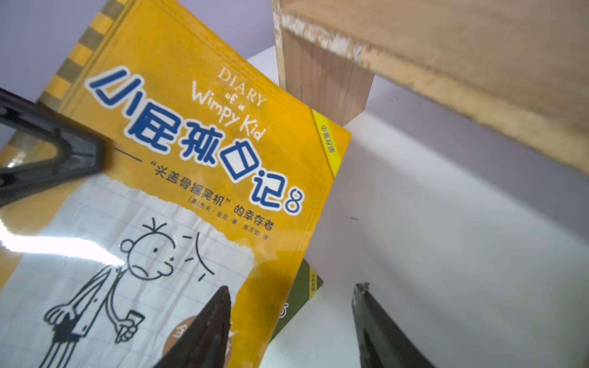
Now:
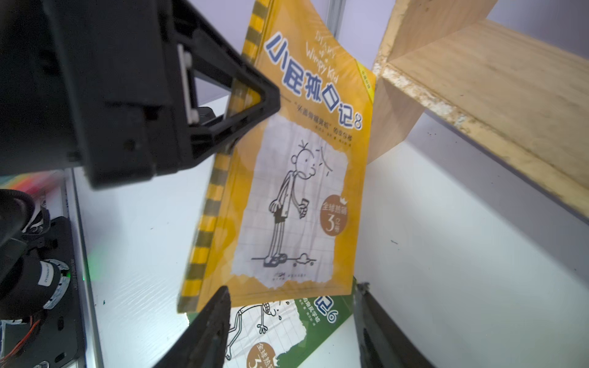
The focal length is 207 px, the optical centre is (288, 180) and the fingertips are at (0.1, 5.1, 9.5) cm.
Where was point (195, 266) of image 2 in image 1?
out of view
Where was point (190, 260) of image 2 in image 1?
out of view
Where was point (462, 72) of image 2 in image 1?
[368, 4]
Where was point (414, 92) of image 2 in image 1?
[312, 34]
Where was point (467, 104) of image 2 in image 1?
[365, 32]
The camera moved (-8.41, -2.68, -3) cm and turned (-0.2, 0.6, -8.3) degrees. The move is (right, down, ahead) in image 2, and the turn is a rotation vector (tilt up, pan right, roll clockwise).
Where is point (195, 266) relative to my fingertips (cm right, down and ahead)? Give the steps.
Match in image 1: out of view, so can't triangulate
Depth ~ 11.3 cm
Right of the camera ~ -5.1 cm
Down from the camera ~ 4.4 cm
From the fingertips = (right, down, depth) - fingertips = (-5.1, 4.4, 11.3) - (0.1, 5.1, 9.5) = (-5.2, -0.7, 1.8) cm
Between the fingers? no
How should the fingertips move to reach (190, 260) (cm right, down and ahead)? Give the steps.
Match in image 1: out of view, so can't triangulate
Depth ~ 11.3 cm
Right of the camera ~ -5.4 cm
Down from the camera ~ 4.1 cm
From the fingertips = (right, down, depth) - fingertips = (-5.4, 4.1, 11.3) - (0.1, 5.1, 9.5) = (-5.5, -1.0, 1.8) cm
Between the fingers? no
